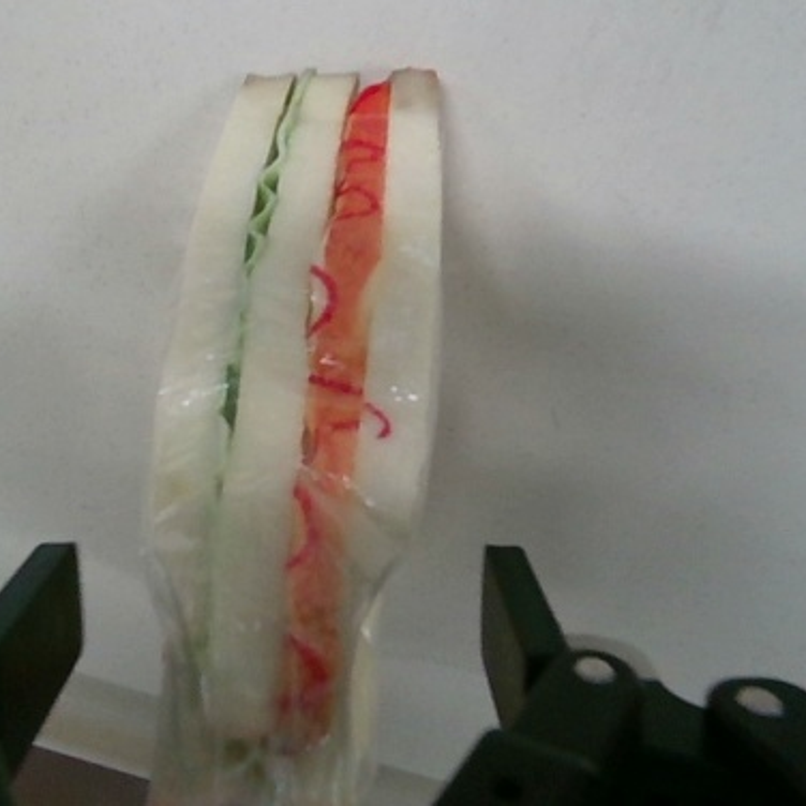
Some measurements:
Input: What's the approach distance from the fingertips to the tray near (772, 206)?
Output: 4.5 cm in the pointing direction.
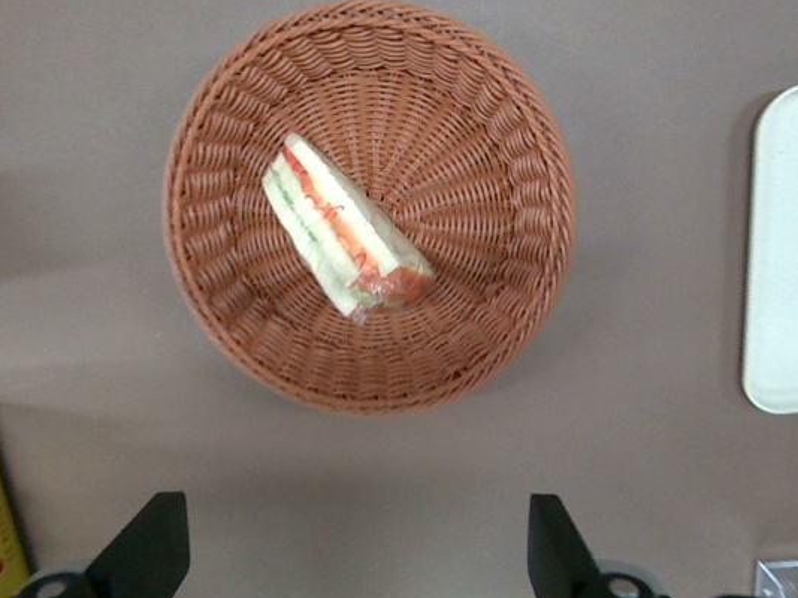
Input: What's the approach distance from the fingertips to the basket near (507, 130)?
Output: 27.8 cm in the pointing direction.
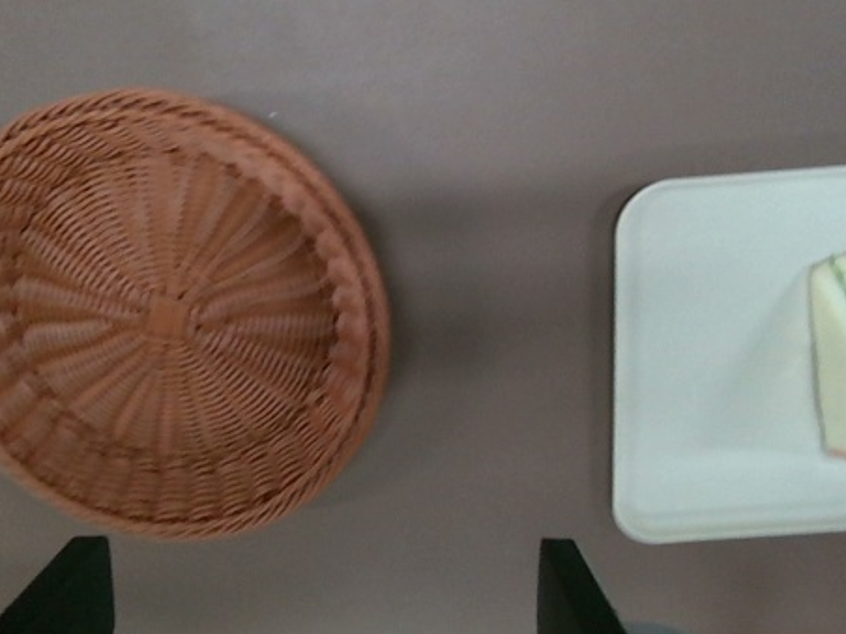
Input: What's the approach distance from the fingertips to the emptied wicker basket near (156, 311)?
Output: 32.8 cm in the pointing direction.
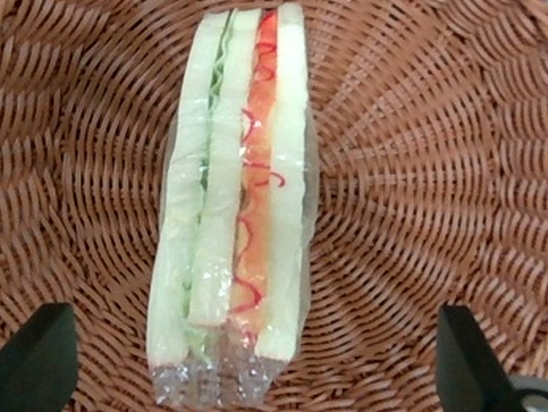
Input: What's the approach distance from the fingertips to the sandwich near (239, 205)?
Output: 5.3 cm in the pointing direction.
